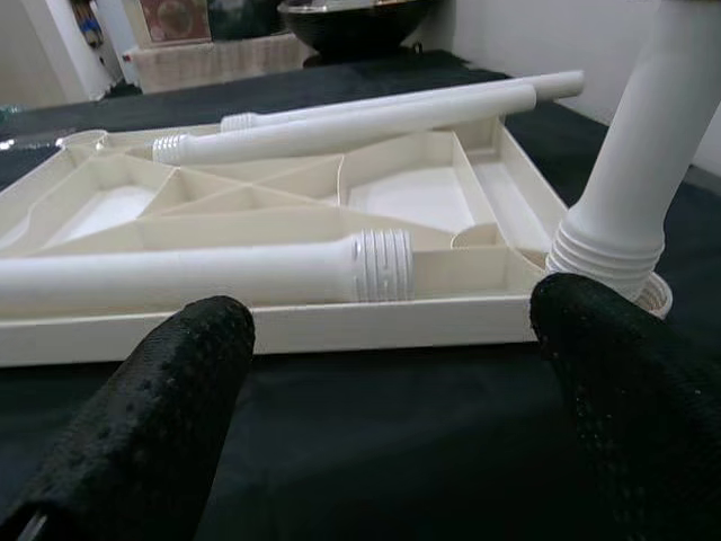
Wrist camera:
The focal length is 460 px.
Is the surface at (397,99) further back in the scene than the surface at (625,482)?
[1] Yes
[2] No
1
Of the two, the surface at (147,170) and the surface at (382,251), which is closest to the camera?
[1] the surface at (382,251)
[2] the surface at (147,170)
1
Compared with the surface at (104,176), is the surface at (472,185) farther from the camera?
[1] No
[2] Yes
1
Straight-line distance, the surface at (652,355) to the surface at (625,482)?
2.1cm
